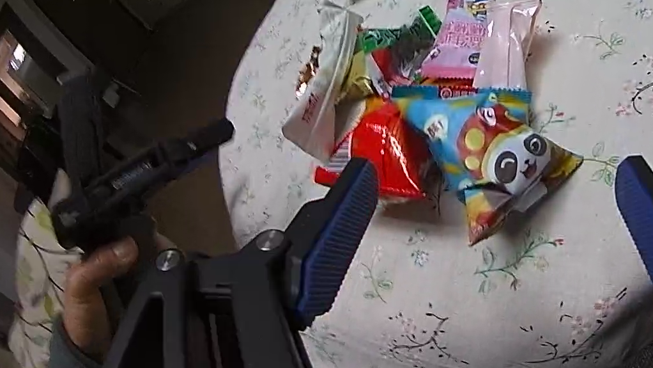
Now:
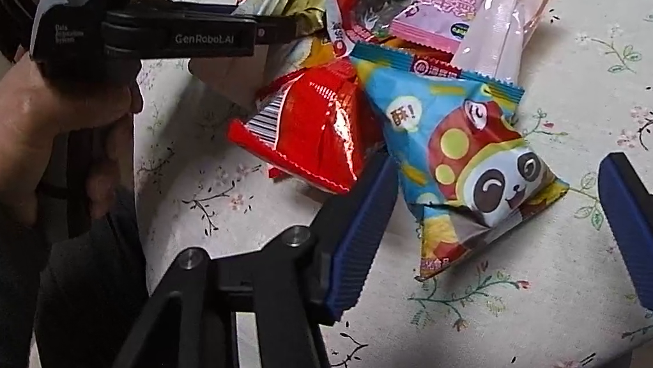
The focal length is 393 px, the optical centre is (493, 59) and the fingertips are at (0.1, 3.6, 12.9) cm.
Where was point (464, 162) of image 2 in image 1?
[484, 150]
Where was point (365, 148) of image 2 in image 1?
[415, 161]
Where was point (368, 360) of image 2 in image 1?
[452, 331]
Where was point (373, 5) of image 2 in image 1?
[405, 57]
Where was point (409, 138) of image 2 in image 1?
[442, 144]
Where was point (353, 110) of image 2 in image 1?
[401, 135]
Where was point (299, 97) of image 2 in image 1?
[360, 136]
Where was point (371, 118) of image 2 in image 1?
[417, 138]
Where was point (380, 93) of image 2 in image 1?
[417, 118]
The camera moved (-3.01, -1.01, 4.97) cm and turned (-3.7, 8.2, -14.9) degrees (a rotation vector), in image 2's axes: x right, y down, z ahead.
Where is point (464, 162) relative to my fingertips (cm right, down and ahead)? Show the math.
Match in image 1: (484, 150)
Lens distortion: small
With the camera's turn undone = (484, 150) rotated by (3.7, -8.2, 14.9) degrees = (408, 113)
Parallax in x = 408 - 464 = -56 px
Pixels from centre = 408 - 493 = -85 px
Depth = (focal length * move right - pixels from centre * move ahead) / parallax = (393 * (-3.01) - (-85) * 4.97) / (-56) = (-1182.93 - (-422.45)) / (-56) = -760.48 / (-56) = 13.6 cm
Right of the camera = (x - centre x) * depth / focal length = (464 - 493) * 13.6 / 393 = -1.0 cm
Down from the camera = (y - centre y) * depth / focal length = (162 - 59) * 13.6 / 393 = 3.6 cm
From the fingertips = (right, down, depth) - fingertips = (-1.0, 3.6, 13.6) - (0.1, 3.6, 12.9) = (-1.1, 0.0, 0.7) cm
If I closed now, would that point be between the fingertips? maybe
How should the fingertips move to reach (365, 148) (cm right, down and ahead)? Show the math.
Match in image 1: (415, 161)
Lens distortion: small
With the camera's turn undone = (415, 161) rotated by (3.7, -8.2, 14.9) degrees = (335, 107)
Parallax in y = 107 - 148 = -41 px
Pixels from centre = 107 - 59 = 48 px
Depth = (focal length * move down - pixels from centre * move ahead) / parallax = (393 * (-1.01) - 48 * 4.97) / (-41) = (-396.93 - 238.56) / (-41) = -635.49 / (-41) = 15.5 cm
Right of the camera ≈ -5.3 cm
Down from the camera ≈ 3.7 cm
From the fingertips = (right, down, depth) - fingertips = (-5.3, 3.7, 15.5) - (0.1, 3.6, 12.9) = (-5.4, 0.1, 2.6) cm
If I closed now, would that point be between the fingertips? no
